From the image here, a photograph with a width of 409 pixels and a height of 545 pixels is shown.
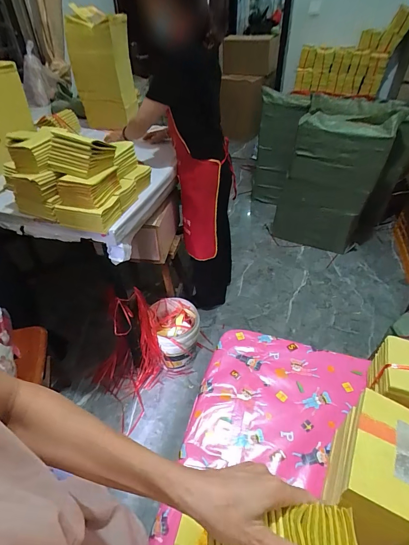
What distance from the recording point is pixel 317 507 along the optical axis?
308mm

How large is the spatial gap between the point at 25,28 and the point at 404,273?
2686mm

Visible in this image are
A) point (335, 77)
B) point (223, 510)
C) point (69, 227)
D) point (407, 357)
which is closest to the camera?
point (223, 510)

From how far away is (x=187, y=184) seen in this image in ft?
4.608

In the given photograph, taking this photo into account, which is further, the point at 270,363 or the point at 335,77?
the point at 335,77

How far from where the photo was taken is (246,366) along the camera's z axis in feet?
2.352

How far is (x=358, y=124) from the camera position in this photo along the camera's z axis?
1.583 metres

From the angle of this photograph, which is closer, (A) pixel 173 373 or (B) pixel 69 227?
(B) pixel 69 227

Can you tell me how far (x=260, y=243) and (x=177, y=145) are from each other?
1.042 metres

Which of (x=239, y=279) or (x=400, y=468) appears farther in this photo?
(x=239, y=279)

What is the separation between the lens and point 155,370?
4.906 ft

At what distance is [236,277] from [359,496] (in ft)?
5.125

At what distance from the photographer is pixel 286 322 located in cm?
171.8

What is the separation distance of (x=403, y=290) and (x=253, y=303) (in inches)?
35.29

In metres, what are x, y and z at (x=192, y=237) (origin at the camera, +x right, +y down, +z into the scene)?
(-0.057, -0.171, 1.577)

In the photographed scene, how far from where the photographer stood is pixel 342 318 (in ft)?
5.590

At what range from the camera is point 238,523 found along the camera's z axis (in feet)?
0.904

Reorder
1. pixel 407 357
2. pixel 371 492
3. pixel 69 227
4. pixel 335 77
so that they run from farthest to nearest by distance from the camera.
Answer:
pixel 335 77, pixel 69 227, pixel 407 357, pixel 371 492

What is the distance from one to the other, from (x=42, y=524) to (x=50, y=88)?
2279 mm

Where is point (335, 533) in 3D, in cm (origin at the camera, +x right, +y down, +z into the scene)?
(12.1, 24.1, 29.4)

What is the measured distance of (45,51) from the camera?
1971 millimetres

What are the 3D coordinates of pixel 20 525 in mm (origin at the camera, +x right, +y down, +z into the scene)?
(-113, 156, 197)

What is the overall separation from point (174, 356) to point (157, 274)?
0.518 meters
